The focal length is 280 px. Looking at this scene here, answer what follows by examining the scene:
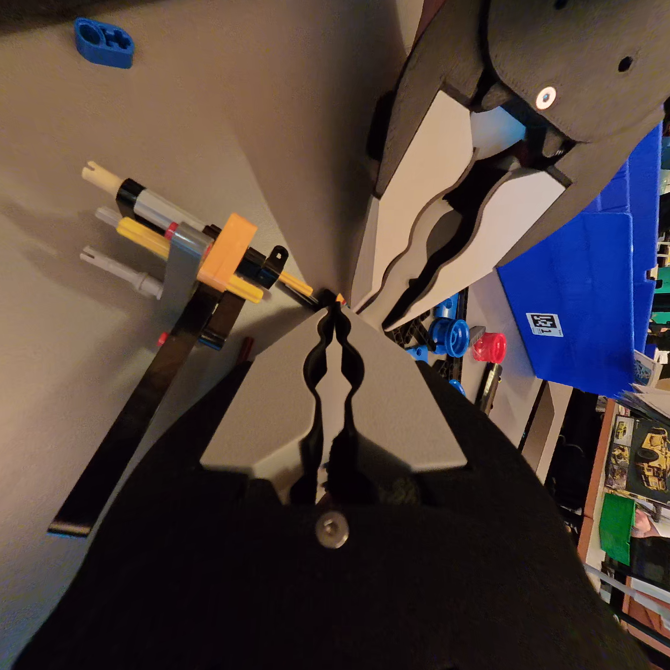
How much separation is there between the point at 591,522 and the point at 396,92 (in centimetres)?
176.9

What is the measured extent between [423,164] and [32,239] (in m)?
0.139

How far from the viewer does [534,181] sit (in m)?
0.116

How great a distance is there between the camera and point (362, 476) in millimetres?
174

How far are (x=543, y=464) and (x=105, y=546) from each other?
616mm

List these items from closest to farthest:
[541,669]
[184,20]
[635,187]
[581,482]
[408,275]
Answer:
[541,669] → [184,20] → [408,275] → [635,187] → [581,482]

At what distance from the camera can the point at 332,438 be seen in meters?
0.174

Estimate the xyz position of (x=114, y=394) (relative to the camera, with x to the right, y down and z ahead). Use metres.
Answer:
(-0.082, 0.022, 0.104)

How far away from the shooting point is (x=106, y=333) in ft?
0.333

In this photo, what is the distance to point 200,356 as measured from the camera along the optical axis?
4.82 inches

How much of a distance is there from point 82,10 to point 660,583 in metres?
3.596

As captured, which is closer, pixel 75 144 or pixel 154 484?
pixel 154 484

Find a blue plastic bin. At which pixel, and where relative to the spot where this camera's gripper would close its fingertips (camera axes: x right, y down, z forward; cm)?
(580, 290), offset (22.9, -2.7, 11.1)

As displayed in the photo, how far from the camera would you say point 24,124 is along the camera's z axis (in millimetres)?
85

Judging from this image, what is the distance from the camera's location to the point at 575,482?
1.432 m

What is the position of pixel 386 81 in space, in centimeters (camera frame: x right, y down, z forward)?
(3.3, -16.3, 18.1)

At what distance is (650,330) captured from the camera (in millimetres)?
1731
